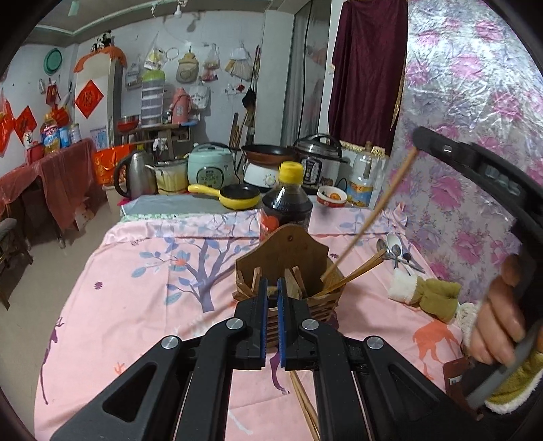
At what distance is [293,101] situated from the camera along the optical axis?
1947 mm

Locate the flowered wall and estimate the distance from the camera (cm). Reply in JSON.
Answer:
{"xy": [447, 192], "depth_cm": 46.4}

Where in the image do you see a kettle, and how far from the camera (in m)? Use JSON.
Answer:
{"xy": [134, 173], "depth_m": 0.762}

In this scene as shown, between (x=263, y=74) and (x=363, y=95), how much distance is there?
1492 mm

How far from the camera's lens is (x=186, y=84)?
1.72m

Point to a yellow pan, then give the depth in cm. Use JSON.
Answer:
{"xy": [237, 198], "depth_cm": 70.7}

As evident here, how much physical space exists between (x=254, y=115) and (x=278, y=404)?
238.5 centimetres

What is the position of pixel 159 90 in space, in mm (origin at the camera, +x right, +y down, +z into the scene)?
(-1089, -1351, 1449)

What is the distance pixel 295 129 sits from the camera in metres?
2.11

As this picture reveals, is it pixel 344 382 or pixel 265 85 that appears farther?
pixel 265 85

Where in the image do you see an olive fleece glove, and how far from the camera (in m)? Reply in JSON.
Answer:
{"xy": [435, 297], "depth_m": 0.341}

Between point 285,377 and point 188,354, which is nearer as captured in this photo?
point 188,354

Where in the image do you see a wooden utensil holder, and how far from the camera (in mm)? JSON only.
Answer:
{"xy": [288, 257], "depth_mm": 295}

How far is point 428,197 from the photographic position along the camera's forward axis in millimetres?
544

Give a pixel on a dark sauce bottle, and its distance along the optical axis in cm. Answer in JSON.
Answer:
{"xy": [287, 200], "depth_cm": 28.6}

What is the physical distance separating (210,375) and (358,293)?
0.43 m

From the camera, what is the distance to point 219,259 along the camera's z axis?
1.594 ft

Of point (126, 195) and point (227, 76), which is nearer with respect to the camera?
point (126, 195)

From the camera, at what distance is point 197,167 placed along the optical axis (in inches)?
31.93

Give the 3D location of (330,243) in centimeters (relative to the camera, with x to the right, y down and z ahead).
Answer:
(16.7, 3.6, 58.3)

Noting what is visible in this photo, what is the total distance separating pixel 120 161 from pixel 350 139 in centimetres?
111.1

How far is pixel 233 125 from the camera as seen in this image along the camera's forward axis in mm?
2152

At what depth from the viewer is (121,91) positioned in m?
1.50
